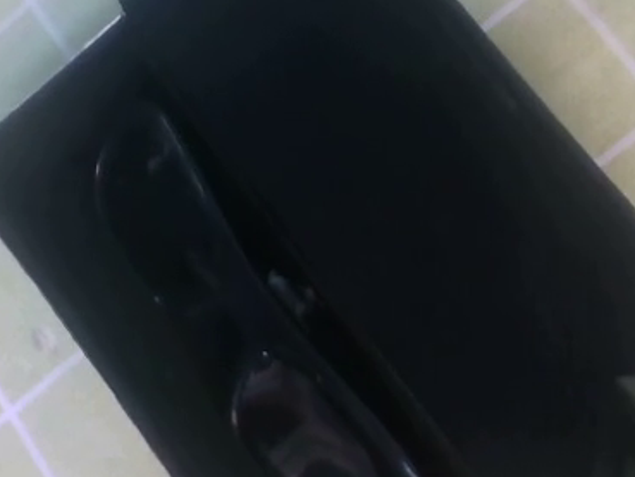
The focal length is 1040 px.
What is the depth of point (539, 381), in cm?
23.4
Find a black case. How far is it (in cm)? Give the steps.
Pixel: (462, 235)
Endpoints: (138, 425), (530, 91)
Size in the image = sqrt((530 - 138)**2 + (425 - 91)**2) = 515 px
True size ~ 12.8 cm
Distance = focal length * true size / size in the image = 1040 * 12.8 / 515 = 25.8 cm
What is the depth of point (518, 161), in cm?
23.1
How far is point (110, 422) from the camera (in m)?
0.305
